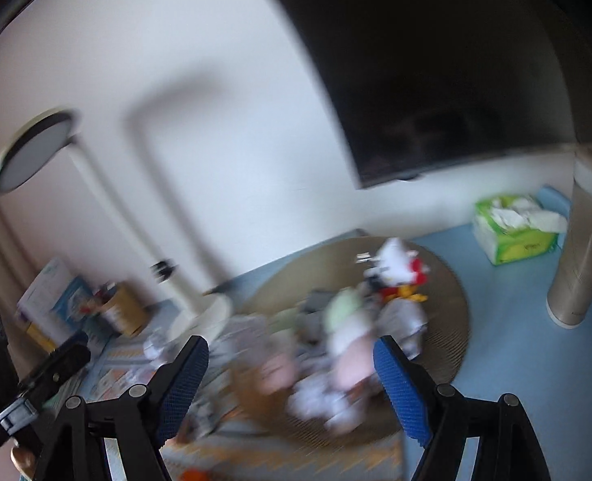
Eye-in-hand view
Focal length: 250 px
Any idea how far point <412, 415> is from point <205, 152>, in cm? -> 39.9
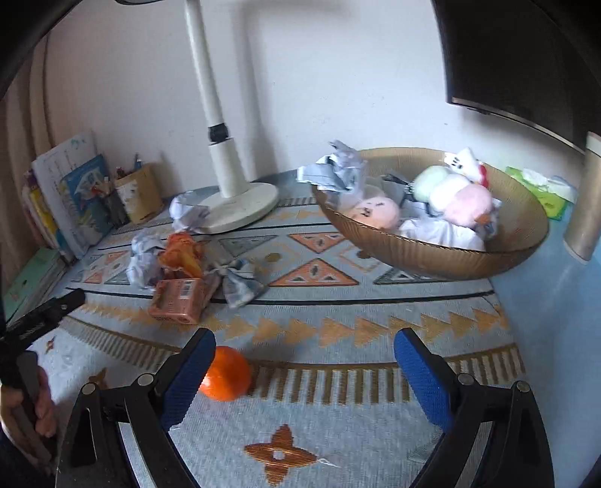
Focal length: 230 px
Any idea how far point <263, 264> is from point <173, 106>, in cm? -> 40.4
